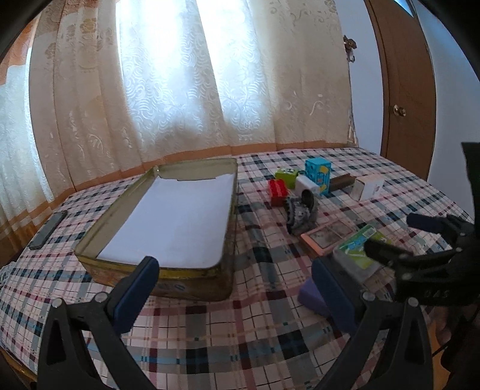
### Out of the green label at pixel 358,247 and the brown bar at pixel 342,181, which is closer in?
green label

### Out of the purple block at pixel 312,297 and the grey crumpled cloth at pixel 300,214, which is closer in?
purple block

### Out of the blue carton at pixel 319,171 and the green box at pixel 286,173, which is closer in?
blue carton

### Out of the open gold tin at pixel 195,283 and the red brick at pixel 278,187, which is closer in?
open gold tin

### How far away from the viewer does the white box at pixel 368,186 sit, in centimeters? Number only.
26.3

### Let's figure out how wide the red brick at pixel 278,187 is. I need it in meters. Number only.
0.034

